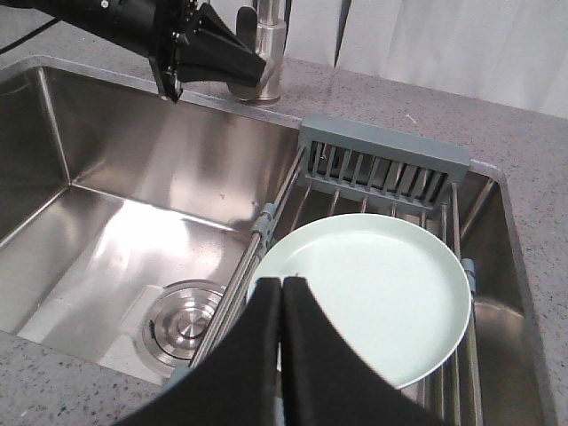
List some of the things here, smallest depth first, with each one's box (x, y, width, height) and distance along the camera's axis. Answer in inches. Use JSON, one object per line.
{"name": "white plate", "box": [248, 214, 222, 175], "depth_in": 14.8}
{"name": "gray dish rack", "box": [192, 114, 292, 312], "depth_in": 20.6}
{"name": "metal sink strainer", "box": [141, 280, 84, 87], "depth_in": 20.9}
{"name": "stainless steel sink", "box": [0, 67, 548, 358], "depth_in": 26.6}

